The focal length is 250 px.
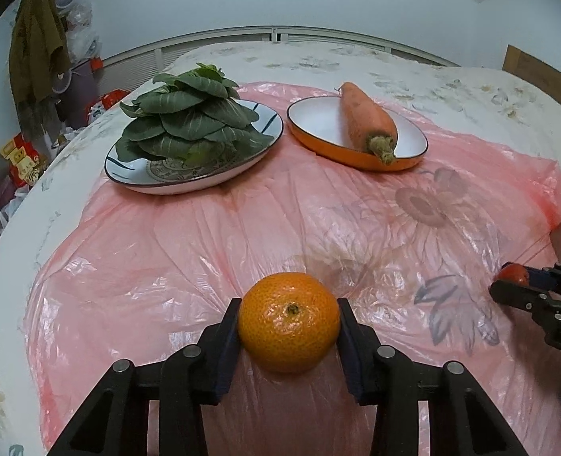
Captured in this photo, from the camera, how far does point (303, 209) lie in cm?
17.4

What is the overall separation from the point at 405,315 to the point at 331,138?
0.183 m

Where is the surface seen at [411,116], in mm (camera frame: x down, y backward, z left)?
(-180, -317, -205)

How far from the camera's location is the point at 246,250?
0.485ft

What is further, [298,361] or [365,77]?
[365,77]

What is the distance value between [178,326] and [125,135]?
6.23 inches

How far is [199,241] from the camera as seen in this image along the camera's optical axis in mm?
151

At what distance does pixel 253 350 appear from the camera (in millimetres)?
88

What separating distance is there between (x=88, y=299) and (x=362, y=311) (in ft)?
0.531

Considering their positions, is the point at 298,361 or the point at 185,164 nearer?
the point at 298,361

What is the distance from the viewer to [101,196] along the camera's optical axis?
0.183m

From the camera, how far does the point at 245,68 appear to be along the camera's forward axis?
481 mm

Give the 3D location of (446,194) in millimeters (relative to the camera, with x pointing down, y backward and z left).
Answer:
(-36, -200, -164)

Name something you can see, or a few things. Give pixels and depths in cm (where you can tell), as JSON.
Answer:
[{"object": "orange-rimmed dish", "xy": [326, 148], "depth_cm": 21.9}, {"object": "hanging jacket", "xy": [35, 49]}, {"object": "floral bedspread", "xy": [445, 77], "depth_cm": 74.5}, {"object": "carrot", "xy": [366, 116], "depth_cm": 20.4}, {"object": "orange", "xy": [290, 323], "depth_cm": 8.6}, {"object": "patterned plate", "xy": [190, 172]}]

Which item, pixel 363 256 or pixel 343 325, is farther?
pixel 363 256

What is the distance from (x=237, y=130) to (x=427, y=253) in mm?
170

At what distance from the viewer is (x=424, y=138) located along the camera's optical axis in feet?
0.810

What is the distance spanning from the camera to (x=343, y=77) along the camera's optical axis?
47.0 cm
